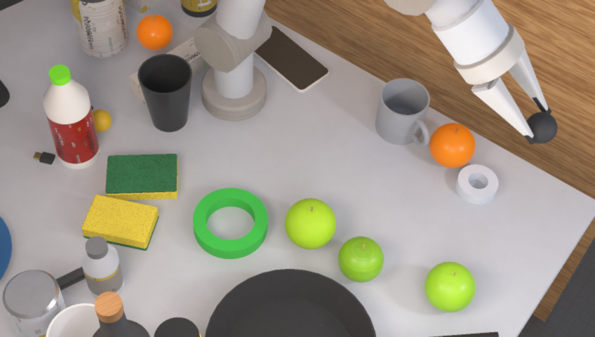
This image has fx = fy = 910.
**Question:** Tell me if the phone at <290, 62> is farther away than the can at <32, 302>.
**Answer:** yes

**Question:** Tell me how far into the scene the mug at <405, 103> sits, measured from the camera. (in metres)
**Answer:** about 1.56 m

**Question:** Where along the depth axis is pixel <438, 105>, counting from the camera (metres)?
**Answer:** about 1.91 m

**Question:** Pixel <410, 137> to the mug at <405, 103>, how far (metres)?
**Answer:** about 0.07 m

